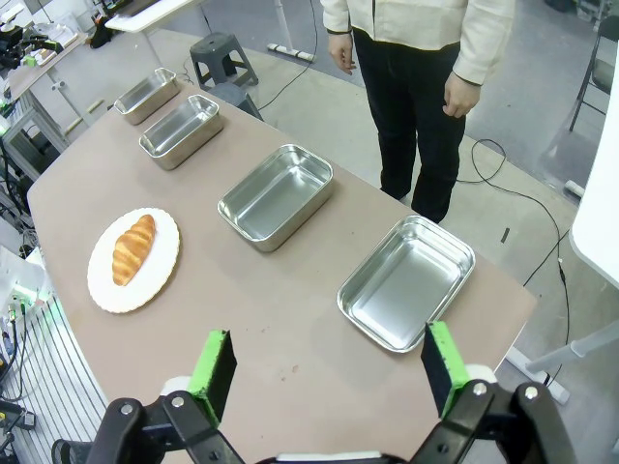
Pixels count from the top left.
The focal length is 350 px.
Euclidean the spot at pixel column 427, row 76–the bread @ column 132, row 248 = 0.789 metres
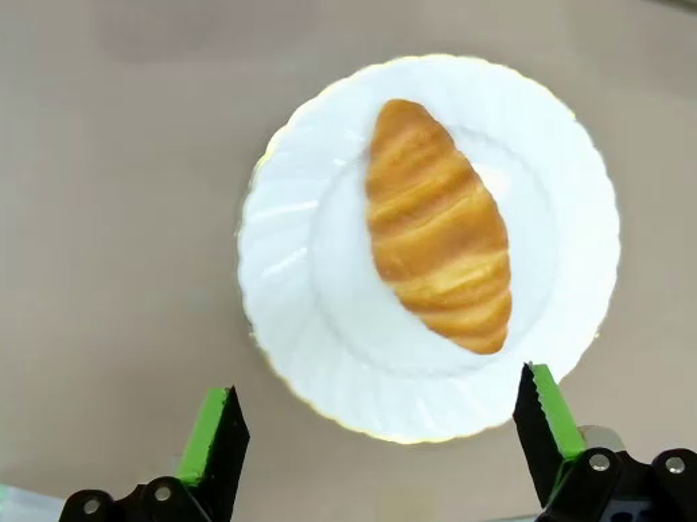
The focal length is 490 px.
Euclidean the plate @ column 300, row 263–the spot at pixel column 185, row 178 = 0.082 metres
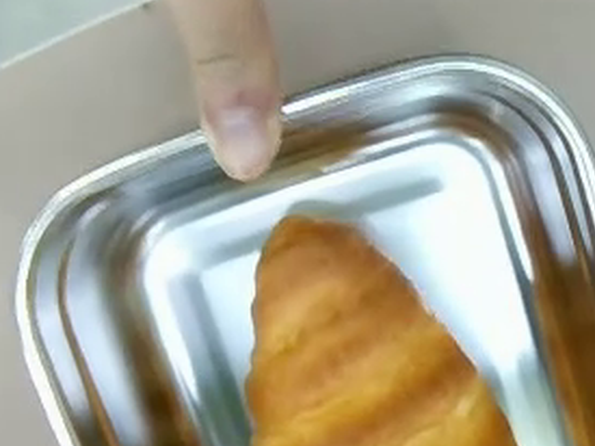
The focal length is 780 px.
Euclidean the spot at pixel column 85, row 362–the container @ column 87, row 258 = 0.025 metres
